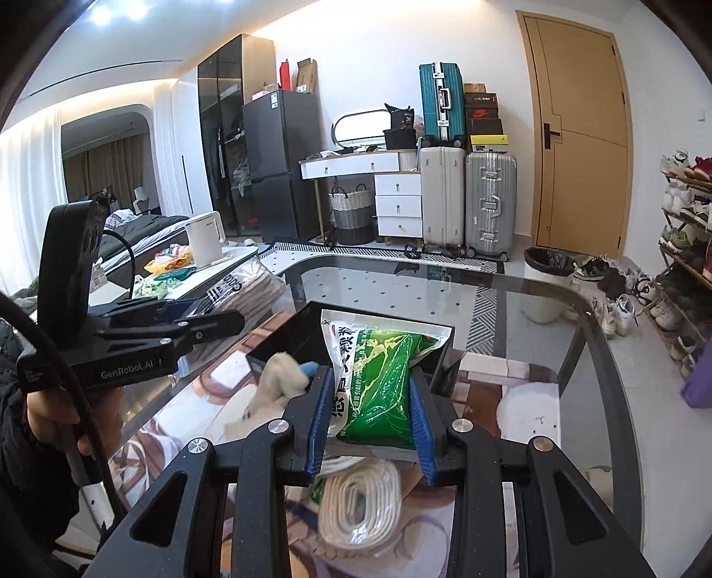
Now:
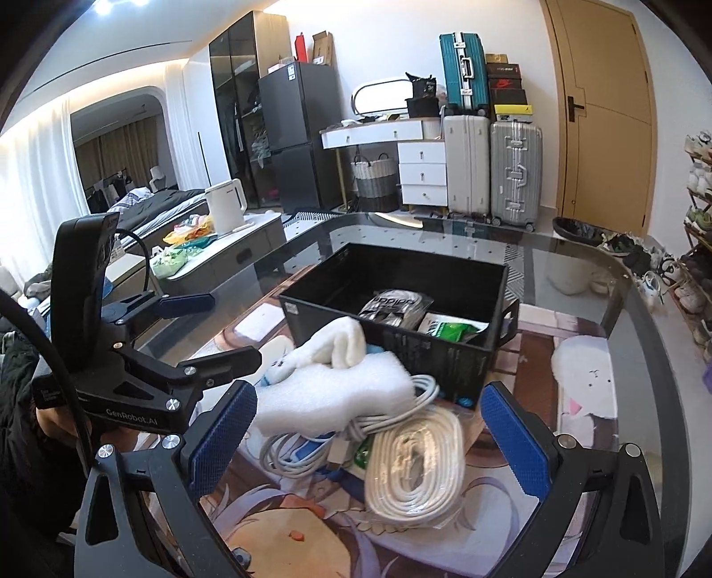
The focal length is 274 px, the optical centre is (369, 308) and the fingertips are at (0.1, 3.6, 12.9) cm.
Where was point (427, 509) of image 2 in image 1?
[368, 539]
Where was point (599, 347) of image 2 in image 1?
[548, 393]
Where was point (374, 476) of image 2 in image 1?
[325, 512]
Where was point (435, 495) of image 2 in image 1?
[375, 528]
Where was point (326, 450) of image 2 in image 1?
[287, 489]
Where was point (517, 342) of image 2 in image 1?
[465, 393]
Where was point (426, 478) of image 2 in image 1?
[367, 514]
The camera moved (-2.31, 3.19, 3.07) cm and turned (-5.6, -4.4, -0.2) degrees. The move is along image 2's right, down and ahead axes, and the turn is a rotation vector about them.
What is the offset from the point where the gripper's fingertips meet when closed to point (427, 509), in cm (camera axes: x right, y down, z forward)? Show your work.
In image 1: (368, 539)
Lens distortion: too large to triangulate
Estimated depth ≈ 12.1 cm
Right of the camera ≈ 3.3 cm
Down from the camera ≈ 11.4 cm
From the fingertips = (right, down, depth) - fingertips = (3.3, 11.4, 12.1) - (0.1, 3.6, 12.9) = (3.2, 7.8, -0.8) cm
Between the fingers? no
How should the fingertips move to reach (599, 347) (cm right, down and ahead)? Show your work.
In image 1: (548, 393)
Lens distortion: too large to triangulate
Estimated depth ≈ 21.6 cm
Right of the camera ≈ 24.9 cm
Down from the camera ≈ 4.3 cm
From the fingertips = (right, down, depth) - fingertips = (24.9, 4.3, 21.6) - (0.1, 3.6, 12.9) = (24.8, 0.7, 8.7) cm
Between the fingers? no
